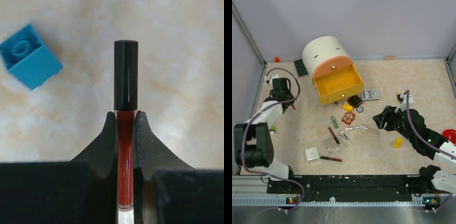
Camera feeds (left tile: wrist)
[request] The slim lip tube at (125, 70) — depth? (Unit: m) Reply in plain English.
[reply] The depth is 0.122 metres.
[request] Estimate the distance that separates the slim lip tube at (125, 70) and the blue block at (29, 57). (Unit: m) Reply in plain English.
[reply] Roughly 0.086 metres in a straight line.
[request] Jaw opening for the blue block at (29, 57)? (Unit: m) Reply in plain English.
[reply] About 0.032 metres across.
